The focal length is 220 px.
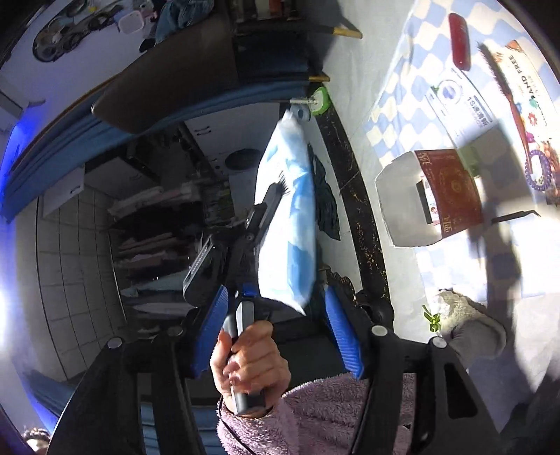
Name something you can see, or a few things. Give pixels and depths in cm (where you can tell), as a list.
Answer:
- grey slipper (469, 322)
- purple fleece sleeve (315, 413)
- red booklet (451, 189): 25.8 cm
- grey container (395, 185): 38.1 cm

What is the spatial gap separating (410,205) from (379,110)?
12.55 inches

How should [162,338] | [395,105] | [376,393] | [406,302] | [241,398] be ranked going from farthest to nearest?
[406,302] > [395,105] > [241,398] > [162,338] > [376,393]

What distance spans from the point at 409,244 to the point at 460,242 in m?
0.128

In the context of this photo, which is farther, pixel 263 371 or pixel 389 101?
pixel 389 101

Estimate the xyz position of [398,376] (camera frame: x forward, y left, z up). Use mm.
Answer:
(49, -40, -45)

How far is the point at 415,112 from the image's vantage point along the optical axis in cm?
35.8

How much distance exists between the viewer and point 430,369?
2.02 inches

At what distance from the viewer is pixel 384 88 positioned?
16.79 inches

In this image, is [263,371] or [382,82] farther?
[382,82]

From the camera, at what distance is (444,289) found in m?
0.390

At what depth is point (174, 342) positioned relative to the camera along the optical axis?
0.239 ft

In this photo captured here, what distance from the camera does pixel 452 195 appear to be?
0.844 ft

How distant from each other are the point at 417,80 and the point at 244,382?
618 millimetres

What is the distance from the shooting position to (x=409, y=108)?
373 millimetres

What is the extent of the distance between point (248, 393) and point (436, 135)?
0.555m

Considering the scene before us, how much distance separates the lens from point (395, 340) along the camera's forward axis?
65mm

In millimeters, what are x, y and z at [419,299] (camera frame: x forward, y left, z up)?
(509, -428, -186)
